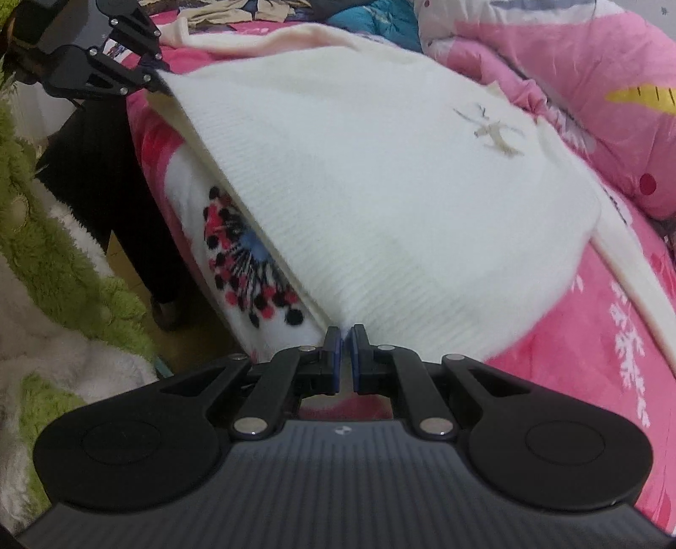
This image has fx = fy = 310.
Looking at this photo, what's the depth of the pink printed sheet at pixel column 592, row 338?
0.182 metres
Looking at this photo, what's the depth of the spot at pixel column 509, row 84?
0.474 metres
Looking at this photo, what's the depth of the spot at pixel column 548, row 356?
0.167 metres
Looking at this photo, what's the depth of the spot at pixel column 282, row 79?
0.266 metres
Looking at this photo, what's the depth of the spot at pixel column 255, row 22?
0.544 metres
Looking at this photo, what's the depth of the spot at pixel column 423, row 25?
0.512 metres
